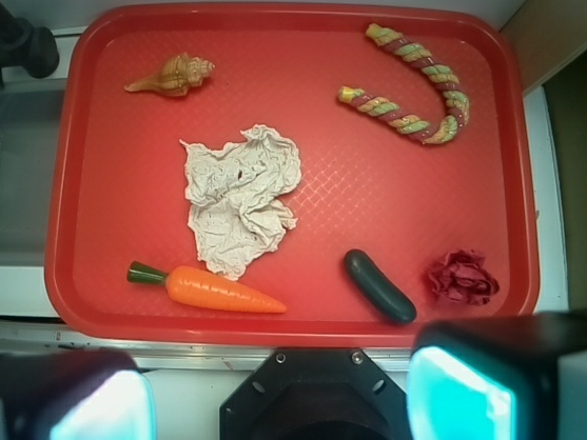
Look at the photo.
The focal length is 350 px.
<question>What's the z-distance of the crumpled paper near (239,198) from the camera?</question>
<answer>27.3 centimeters</answer>
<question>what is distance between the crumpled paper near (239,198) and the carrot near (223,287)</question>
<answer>7.2 centimeters</answer>
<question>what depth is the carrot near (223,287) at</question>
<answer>27.3 centimeters</answer>
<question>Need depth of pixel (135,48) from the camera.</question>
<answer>30.5 centimeters</answer>
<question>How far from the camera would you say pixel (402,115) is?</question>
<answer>29.3 centimeters</answer>
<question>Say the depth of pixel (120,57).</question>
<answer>30.4 centimeters</answer>
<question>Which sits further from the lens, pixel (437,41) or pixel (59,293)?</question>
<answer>Pixel (437,41)</answer>
